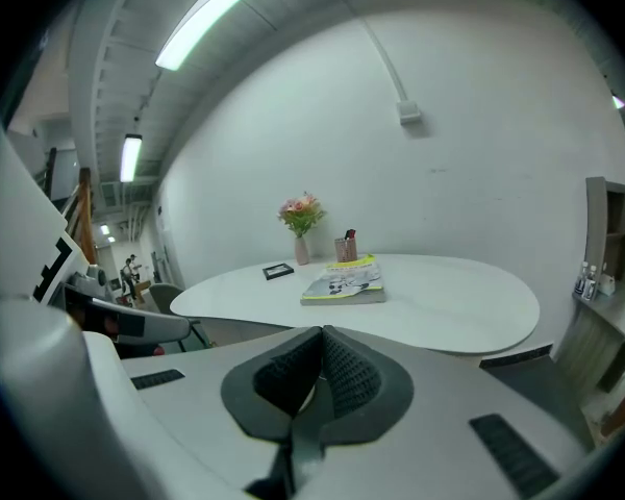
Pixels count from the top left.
Say the depth of the book seen at <345, 281>.
A) 838 millimeters B) 196 millimeters C) 406 millimeters D) 95 millimeters
C
Along the viewing direction, how far away is the spot at <305, 186>?
A) 563 millimeters B) 796 millimeters
B
How far apart, point to point, are the book seen at <345, 281> and the spot at <333, 209>?
A) 445 millimeters B) 648 millimeters
A
Between the spot at <355, 248> and the spot at <221, 181>, what's the distance?
A) 579 millimeters B) 1204 millimeters
B
What distance separates the spot at <260, 201> from the camera?
A) 363 millimeters B) 592 millimeters C) 966 millimeters D) 222 millimeters
C
